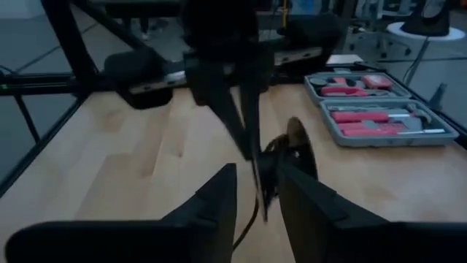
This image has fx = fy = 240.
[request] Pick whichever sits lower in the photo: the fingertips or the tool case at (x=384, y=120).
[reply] The fingertips.
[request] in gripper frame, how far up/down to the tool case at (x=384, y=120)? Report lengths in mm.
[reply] 76mm down.
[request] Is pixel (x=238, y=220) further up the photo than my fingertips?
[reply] No.
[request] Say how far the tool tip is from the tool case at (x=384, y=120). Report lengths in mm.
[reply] 421mm.
